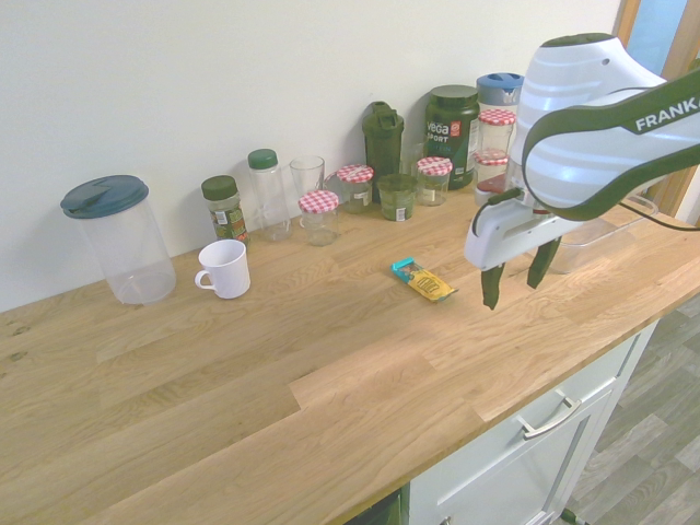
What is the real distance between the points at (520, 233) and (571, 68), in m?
0.194
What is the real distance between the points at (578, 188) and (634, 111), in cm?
6.8
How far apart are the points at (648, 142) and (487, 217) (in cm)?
20.4
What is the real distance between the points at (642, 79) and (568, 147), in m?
0.122
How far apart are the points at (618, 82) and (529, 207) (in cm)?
15.8
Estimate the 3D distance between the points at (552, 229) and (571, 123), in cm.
24.6
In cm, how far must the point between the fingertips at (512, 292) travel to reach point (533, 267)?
4.9
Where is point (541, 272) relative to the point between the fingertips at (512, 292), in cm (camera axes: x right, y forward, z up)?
4.0, -1.0, 3.0
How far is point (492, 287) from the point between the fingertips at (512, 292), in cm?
6.9
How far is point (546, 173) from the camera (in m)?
0.373
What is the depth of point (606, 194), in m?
0.349
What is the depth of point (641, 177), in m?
0.328
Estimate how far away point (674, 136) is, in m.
0.301
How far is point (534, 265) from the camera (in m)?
0.640
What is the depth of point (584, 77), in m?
0.417
